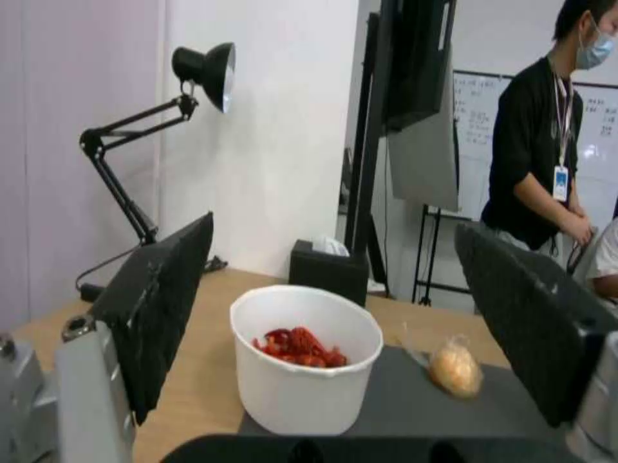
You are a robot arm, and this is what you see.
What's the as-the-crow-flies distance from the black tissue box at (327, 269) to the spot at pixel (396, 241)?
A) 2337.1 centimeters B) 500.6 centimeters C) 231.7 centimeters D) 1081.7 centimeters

C

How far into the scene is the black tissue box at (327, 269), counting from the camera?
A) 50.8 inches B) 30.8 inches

B

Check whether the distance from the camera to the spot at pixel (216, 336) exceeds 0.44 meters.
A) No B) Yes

B

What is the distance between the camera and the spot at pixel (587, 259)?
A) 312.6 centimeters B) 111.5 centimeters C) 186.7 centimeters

C

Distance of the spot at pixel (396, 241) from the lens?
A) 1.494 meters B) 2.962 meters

B

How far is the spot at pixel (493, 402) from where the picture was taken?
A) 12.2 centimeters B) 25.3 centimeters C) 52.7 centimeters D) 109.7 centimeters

C

